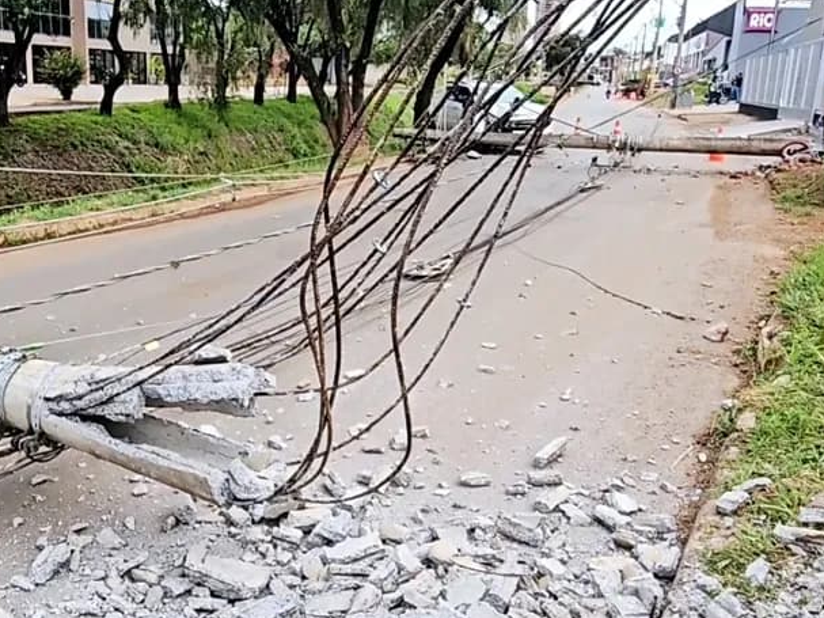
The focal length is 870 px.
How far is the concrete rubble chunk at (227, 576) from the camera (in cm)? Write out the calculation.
Edge pixels: (183, 565), (267, 589)
Actual size ≈ 29.9 cm
Size in pixels = sqrt((267 - 183)^2 + (589 - 565)^2) = 87 px
Distance = focal length * actual size / size in pixels = 870 * 29.9 / 87 = 299.0 cm
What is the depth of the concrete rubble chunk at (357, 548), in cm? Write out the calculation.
Edge pixels: (325, 558), (381, 539)
Actual size ≈ 21.4 cm
Size in pixels = sqrt((381 - 325)^2 + (558 - 539)^2) = 59 px
Distance = focal length * actual size / size in pixels = 870 * 21.4 / 59 = 315.6 cm
